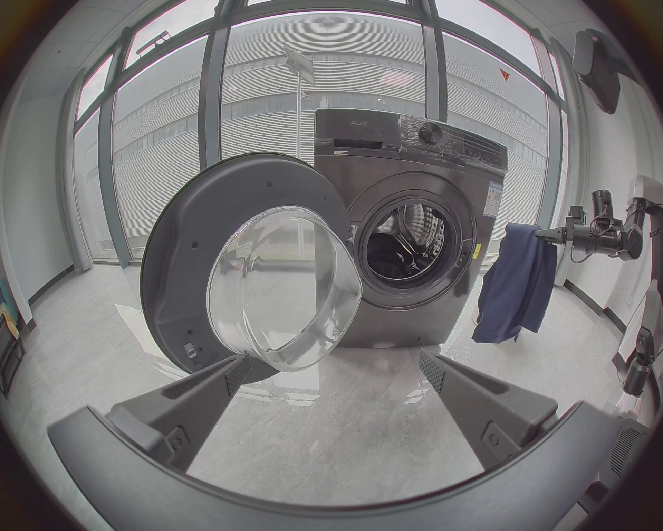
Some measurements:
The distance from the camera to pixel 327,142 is 39.2 cm.
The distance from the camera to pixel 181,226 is 16.5 cm.
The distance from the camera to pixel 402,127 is 36.0 cm.
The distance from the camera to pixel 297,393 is 54.7 cm.
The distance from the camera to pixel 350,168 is 42.0 cm.
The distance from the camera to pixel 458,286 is 56.7 cm.
